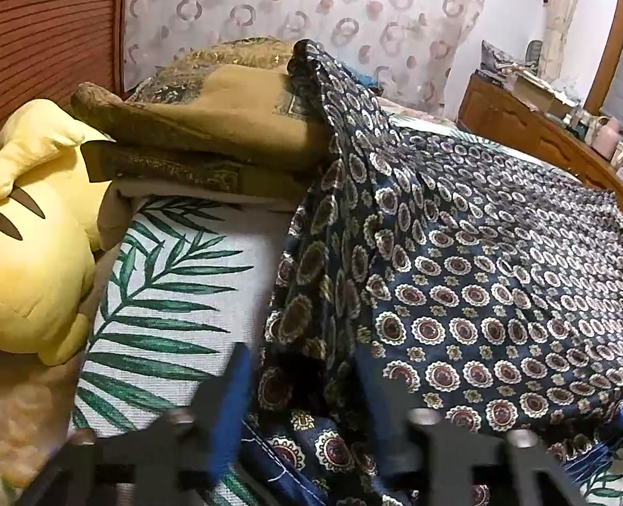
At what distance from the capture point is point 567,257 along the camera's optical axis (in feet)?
0.745

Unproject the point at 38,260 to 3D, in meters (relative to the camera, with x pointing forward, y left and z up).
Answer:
(0.266, 0.286, -0.003)

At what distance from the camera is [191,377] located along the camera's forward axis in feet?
0.360

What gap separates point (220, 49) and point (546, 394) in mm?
392

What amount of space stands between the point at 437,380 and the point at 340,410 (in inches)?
1.89

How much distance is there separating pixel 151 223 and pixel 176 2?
1.919 m

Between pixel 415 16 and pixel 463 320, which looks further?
pixel 415 16

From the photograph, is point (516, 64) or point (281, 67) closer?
point (281, 67)

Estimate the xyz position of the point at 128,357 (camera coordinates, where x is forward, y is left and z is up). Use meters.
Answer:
(0.109, 0.069, -0.039)

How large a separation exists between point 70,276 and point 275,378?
0.343 m

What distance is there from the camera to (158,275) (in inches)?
5.57

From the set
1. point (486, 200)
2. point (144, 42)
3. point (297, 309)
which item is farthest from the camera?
point (144, 42)

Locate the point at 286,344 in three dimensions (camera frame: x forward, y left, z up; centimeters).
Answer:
(10.5, 0.8, -2.9)

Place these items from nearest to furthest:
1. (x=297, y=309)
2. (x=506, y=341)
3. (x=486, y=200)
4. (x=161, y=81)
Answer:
(x=297, y=309) → (x=506, y=341) → (x=161, y=81) → (x=486, y=200)

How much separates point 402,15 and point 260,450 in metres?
2.184

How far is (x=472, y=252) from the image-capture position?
0.619ft

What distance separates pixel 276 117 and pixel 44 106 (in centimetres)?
39.3

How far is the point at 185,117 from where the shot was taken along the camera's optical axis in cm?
14.7

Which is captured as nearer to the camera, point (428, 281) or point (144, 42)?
point (428, 281)

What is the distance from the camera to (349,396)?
0.328 ft

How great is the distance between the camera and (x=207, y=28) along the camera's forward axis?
1493 millimetres

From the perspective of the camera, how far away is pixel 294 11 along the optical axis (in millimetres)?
1513

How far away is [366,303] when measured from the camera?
0.452 feet
